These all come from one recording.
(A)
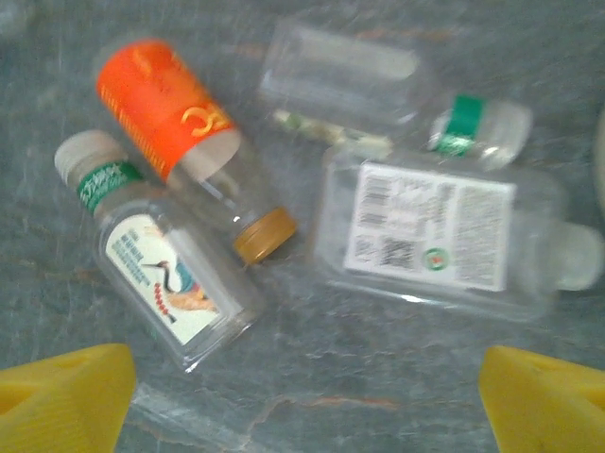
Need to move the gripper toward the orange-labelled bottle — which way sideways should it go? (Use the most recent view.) left
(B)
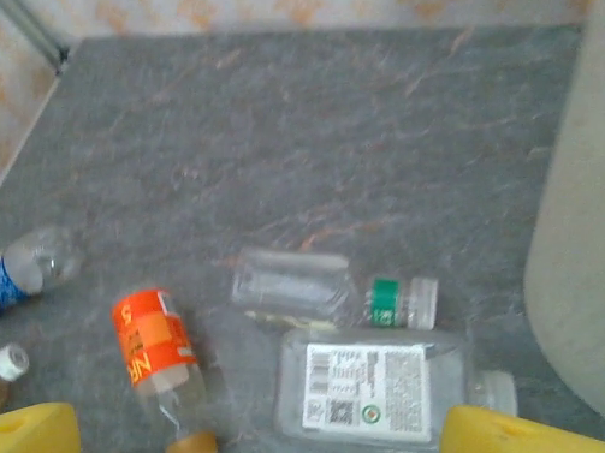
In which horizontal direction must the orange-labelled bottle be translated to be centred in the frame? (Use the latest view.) right
